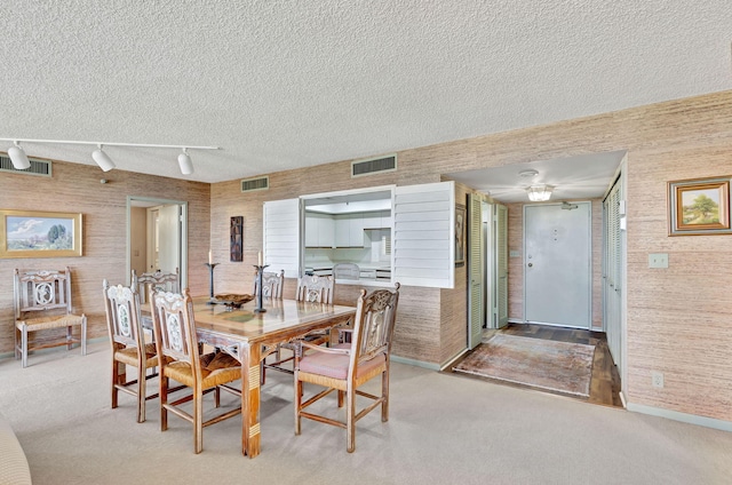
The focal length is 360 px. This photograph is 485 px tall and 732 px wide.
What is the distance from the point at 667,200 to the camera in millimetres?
2703

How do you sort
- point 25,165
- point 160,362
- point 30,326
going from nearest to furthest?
point 160,362
point 25,165
point 30,326

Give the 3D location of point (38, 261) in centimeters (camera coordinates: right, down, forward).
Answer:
(-405, 23, 443)

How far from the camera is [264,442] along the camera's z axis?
7.89ft

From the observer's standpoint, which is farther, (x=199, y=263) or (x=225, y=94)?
(x=199, y=263)

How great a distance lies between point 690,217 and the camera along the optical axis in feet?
8.60

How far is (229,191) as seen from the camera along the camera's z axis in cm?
586

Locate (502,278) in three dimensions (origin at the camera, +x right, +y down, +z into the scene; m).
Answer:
(2.25, 0.59, 5.91)

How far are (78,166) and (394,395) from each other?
489 centimetres

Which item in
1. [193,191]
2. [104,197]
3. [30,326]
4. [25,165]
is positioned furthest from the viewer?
[193,191]

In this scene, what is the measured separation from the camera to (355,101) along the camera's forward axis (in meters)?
2.70

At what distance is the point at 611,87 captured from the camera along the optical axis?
8.08ft

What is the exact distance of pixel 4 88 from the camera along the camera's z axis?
94.5 inches

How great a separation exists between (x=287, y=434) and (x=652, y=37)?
3221mm

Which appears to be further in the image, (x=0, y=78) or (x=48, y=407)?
(x=48, y=407)

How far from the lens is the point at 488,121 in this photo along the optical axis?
3146 millimetres

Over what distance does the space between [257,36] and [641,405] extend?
3.71 meters

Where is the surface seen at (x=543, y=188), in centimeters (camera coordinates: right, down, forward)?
(218, -67, 440)

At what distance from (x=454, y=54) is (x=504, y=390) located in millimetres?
2842

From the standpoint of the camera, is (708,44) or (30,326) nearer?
(708,44)

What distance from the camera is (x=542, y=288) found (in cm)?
605

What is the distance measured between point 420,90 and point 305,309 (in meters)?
2.00

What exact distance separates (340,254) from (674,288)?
17.0ft
